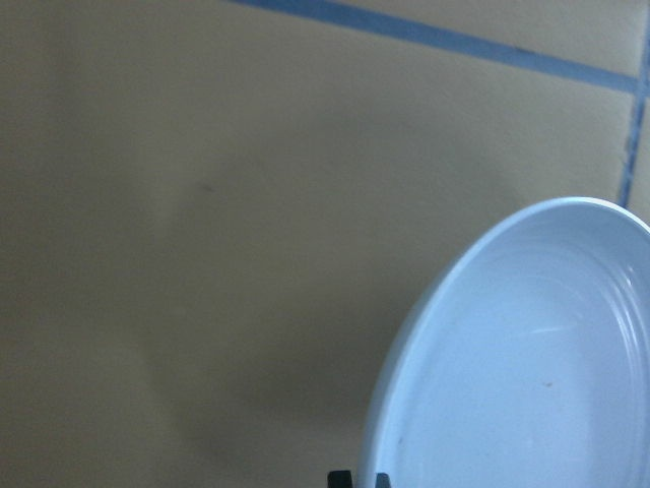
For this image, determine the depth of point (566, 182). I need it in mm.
272 millimeters.
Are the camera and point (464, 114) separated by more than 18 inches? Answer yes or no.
No.
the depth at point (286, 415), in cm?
22.3 centimeters.
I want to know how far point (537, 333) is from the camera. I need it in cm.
20.7 centimeters.
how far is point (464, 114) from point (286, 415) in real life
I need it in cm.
17.2 centimeters.
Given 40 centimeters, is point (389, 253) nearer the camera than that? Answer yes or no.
Yes.
